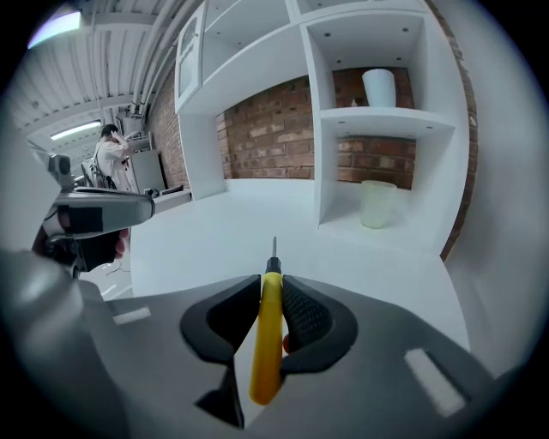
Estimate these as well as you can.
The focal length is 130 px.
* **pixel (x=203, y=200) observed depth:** 27 in.
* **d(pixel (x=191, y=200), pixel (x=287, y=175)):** 42 in.
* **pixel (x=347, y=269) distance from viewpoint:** 7 in.
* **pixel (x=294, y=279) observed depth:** 4 in.
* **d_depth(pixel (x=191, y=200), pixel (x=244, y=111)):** 22 in.
